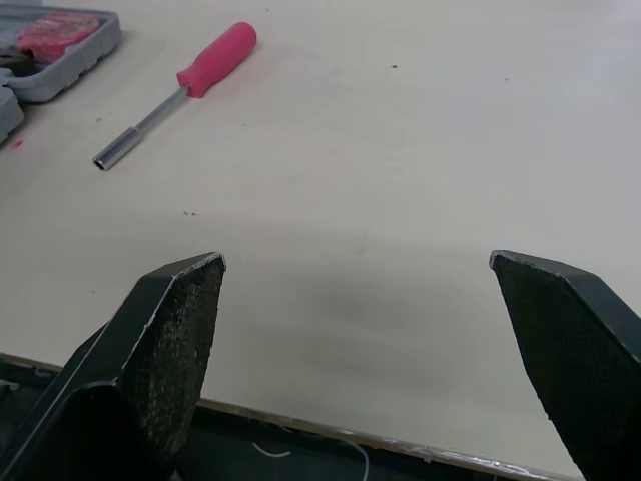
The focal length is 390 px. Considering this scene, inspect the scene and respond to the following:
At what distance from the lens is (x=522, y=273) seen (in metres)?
0.087

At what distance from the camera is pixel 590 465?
2.58 inches

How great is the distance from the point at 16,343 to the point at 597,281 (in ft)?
0.707

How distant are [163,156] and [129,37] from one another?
0.633 feet

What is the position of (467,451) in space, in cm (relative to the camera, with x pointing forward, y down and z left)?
(12.3, 6.7, -4.8)

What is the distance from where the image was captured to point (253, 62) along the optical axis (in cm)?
32.9

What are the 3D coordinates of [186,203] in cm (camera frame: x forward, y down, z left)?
(22.3, -2.1, 7.5)

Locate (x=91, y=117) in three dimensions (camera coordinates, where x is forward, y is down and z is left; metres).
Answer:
(0.279, -0.089, 0.163)

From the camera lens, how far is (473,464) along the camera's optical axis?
0.121 m

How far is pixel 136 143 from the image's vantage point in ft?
0.854

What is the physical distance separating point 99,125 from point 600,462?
0.313 m

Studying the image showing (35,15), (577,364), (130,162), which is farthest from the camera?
(35,15)

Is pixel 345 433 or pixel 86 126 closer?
pixel 345 433

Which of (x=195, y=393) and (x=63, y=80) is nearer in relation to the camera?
(x=195, y=393)

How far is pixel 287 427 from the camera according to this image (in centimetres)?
13.7

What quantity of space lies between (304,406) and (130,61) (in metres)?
0.328

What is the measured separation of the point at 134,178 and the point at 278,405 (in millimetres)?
169

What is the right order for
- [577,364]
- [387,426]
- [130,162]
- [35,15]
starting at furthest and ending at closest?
[35,15], [130,162], [387,426], [577,364]

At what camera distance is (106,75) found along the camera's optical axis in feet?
1.044

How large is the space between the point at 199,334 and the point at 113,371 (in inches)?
1.06

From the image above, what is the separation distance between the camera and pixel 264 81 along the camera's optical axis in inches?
12.15

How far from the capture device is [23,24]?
344mm

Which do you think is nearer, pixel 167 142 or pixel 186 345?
pixel 186 345
